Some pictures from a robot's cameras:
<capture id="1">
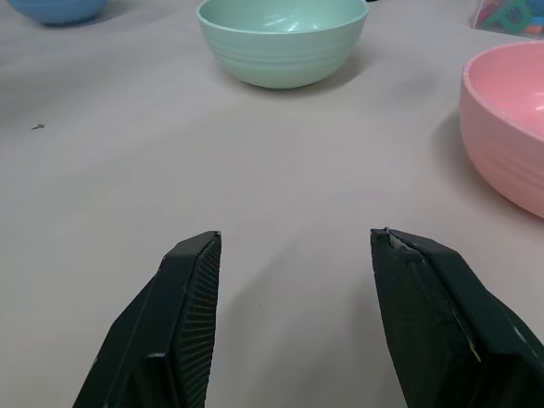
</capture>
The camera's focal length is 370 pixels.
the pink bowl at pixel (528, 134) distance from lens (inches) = 6
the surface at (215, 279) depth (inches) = 4
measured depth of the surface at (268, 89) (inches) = 12
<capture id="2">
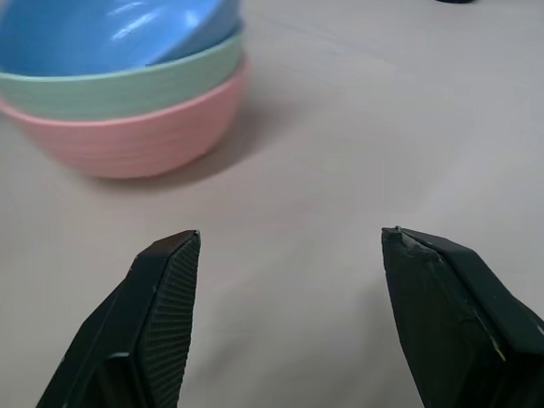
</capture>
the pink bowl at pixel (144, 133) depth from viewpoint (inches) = 7
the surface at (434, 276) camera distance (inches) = 3
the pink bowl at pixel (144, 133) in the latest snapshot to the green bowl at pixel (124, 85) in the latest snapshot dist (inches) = 1
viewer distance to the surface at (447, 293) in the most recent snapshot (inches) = 3
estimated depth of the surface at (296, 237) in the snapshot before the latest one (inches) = 7
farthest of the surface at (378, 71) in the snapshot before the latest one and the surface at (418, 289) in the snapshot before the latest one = surface at (378, 71) in the snapshot before the latest one
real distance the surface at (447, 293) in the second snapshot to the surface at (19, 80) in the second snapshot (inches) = 7
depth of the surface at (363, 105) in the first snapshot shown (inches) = 11
